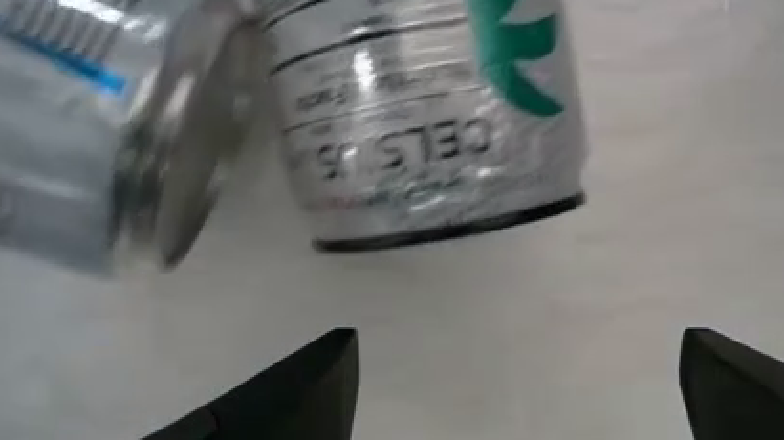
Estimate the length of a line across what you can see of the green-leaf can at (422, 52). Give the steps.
Real size ≈ 4.8 cm
Opposite edges: (269, 79), (563, 28)
Size in pixels = √((563 - 269)² + (79 - 28)²) = 298 px
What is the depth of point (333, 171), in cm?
9.6
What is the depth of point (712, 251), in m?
0.168
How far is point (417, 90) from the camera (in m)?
0.090
